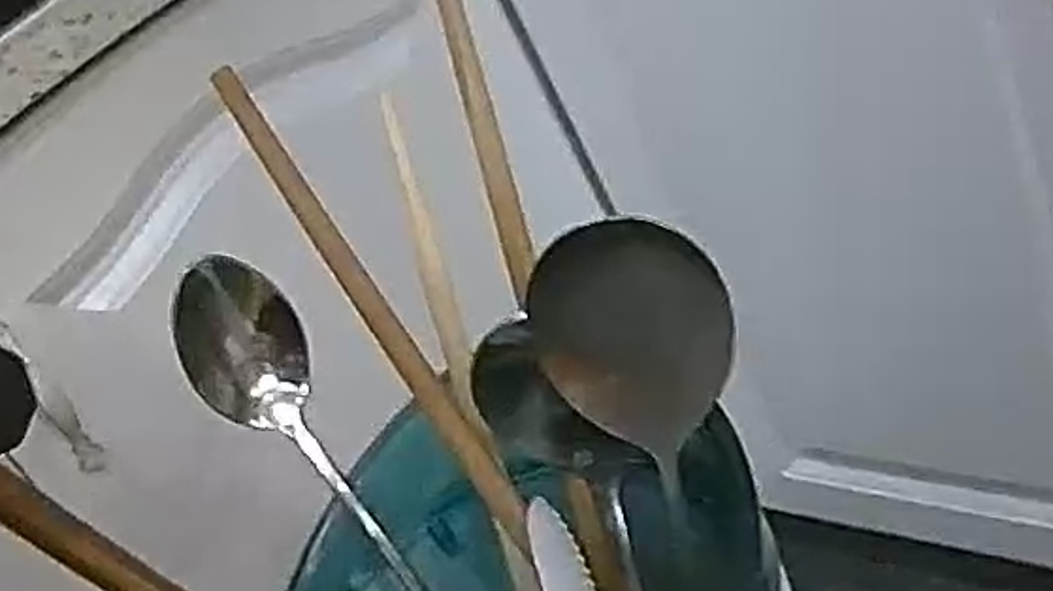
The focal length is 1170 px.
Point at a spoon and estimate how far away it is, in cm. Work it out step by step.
Pixel: (631, 305)
Edge pixels: (580, 415), (725, 286)
Apparent size = sqrt((725 - 580)**2 + (415 - 286)**2) = 194 px
Real size ~ 3.7 cm
Depth = focal length * real size / apparent size = 1170 * 3.7 / 194 = 22.3 cm
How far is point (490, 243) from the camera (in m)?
0.828
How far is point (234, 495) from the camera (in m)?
0.698
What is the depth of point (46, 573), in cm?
60.9
